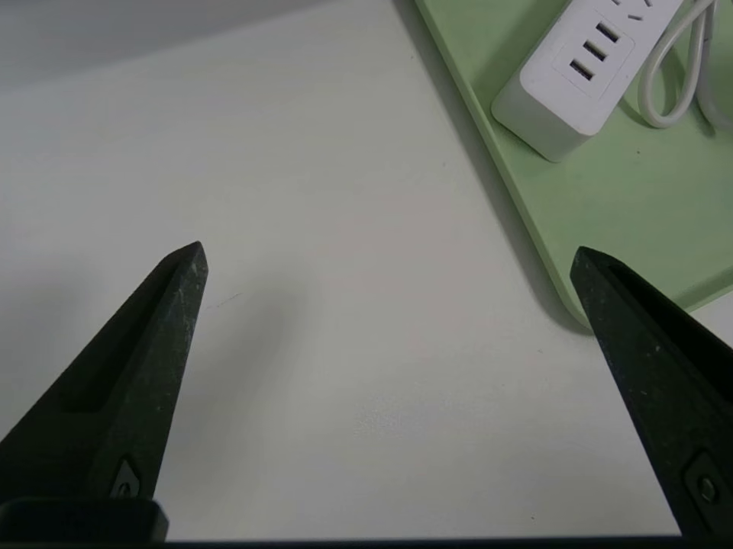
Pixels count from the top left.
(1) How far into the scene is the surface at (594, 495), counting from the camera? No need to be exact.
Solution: 23 cm.
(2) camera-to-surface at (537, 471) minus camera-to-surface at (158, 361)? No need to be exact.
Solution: 14 cm.
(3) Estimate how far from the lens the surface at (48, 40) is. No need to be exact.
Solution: 23 cm.
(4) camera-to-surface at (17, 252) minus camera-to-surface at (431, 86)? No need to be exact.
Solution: -5 cm.
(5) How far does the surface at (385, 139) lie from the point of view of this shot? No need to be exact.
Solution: 25 cm.
